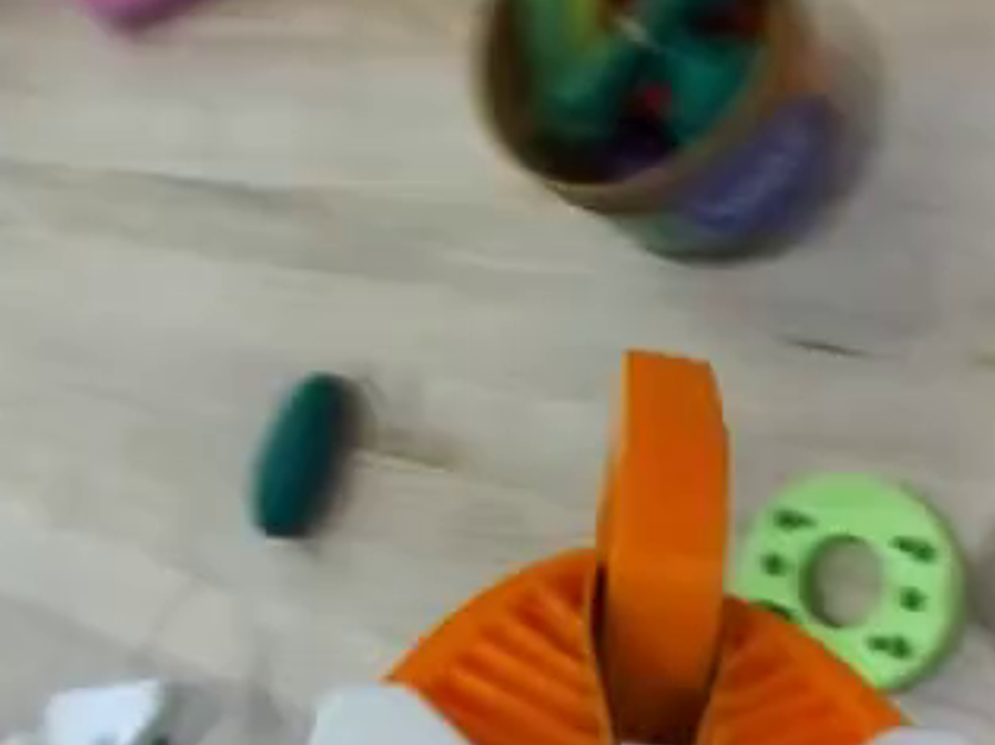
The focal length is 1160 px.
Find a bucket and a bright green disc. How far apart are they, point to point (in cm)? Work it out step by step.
Bucket: pixel (717, 201), depth ≈ 46.5 cm
Bright green disc: pixel (844, 505), depth ≈ 46.6 cm
Gap across the image ≈ 13.2 cm
Depth gap = 46.6 − 46.5 = 0.1 cm
Distance = √(gap across the image² + depth gap²) = √(13.2² + 0.1²) = 13.2 cm
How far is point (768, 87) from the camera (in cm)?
42.9
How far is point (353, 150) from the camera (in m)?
0.647
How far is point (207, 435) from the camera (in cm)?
66.2
